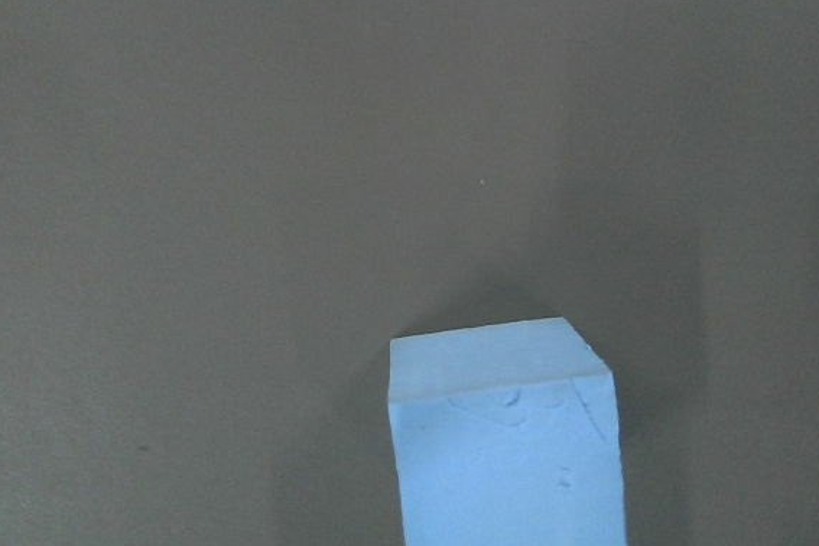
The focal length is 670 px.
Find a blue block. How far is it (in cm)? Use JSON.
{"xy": [503, 410], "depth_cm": 17.3}
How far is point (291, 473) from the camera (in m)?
0.241
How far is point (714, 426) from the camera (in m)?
0.245
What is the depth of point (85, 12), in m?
0.224
